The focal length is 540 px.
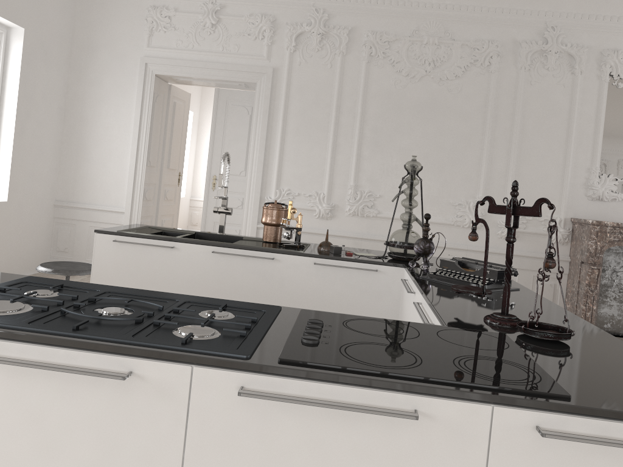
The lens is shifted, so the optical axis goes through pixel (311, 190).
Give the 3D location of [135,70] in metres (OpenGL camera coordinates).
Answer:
(-2.06, 1.41, -6.30)

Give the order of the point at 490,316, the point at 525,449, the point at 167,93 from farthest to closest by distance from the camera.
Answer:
the point at 167,93 → the point at 490,316 → the point at 525,449

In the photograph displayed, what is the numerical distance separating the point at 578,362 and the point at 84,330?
125 cm

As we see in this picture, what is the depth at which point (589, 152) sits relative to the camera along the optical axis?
588 cm

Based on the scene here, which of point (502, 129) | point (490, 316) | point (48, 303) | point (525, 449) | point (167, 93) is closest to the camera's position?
point (525, 449)

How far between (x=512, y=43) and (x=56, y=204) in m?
5.53

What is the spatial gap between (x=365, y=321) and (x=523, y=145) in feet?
16.2

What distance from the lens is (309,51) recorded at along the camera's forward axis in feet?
20.1

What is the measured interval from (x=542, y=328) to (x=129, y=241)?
2.41 meters

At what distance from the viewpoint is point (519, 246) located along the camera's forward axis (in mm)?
5931

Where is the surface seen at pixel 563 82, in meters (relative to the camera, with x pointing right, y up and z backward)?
(2.76, 1.19, -5.89)

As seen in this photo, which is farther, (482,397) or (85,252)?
(85,252)

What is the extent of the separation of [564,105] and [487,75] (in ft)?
2.95

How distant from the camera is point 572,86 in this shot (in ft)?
19.3

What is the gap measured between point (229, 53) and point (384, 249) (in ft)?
9.36

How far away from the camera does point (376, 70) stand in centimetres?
607

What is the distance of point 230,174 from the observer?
677 cm

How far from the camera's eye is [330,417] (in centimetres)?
113

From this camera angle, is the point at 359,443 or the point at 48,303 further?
the point at 48,303

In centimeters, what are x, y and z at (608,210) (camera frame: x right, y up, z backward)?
(323, -22, -585)

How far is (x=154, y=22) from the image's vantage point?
6.25 meters

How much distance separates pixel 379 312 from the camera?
314 centimetres

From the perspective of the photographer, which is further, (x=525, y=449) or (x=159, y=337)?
(x=159, y=337)
